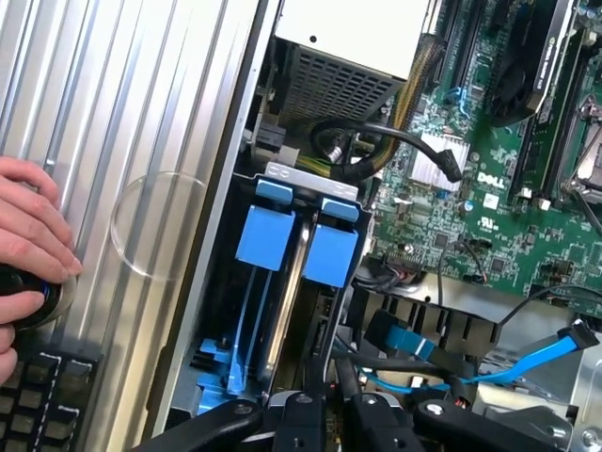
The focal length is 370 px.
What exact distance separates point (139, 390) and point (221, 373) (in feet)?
0.531

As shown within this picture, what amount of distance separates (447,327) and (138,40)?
34.0 cm

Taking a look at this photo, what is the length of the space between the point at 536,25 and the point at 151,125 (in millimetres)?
315

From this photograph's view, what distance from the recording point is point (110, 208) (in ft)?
1.044

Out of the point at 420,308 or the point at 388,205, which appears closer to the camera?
the point at 420,308

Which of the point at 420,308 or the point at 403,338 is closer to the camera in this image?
the point at 403,338

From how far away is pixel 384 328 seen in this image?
231 millimetres

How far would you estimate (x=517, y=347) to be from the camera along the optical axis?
357 millimetres

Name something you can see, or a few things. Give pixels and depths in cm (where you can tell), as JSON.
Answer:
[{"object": "motherboard", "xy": [489, 122]}, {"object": "ribbed metal table", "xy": [121, 113], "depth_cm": 31.7}]

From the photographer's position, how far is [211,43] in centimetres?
32.5

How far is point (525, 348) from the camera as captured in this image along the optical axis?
0.307 m

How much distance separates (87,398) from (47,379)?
0.034 meters

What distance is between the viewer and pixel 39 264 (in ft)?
0.871

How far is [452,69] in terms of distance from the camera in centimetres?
32.2

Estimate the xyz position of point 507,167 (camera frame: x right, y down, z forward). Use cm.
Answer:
(18.8, -5.7, 33.3)

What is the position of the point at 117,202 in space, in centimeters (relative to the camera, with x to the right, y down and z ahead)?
(-15.8, -2.4, 31.7)

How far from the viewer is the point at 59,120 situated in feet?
1.019

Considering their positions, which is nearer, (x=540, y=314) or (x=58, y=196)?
(x=58, y=196)
